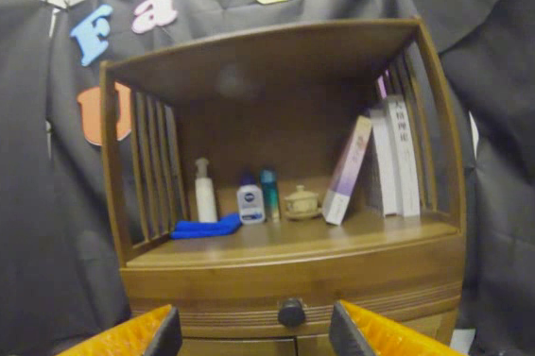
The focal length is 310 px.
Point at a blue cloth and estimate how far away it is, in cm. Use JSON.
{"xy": [189, 228], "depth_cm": 64.4}
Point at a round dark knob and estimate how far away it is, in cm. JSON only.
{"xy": [290, 316], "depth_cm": 37.2}
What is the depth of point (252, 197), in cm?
72.8
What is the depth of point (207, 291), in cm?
42.4
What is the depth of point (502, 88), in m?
0.68
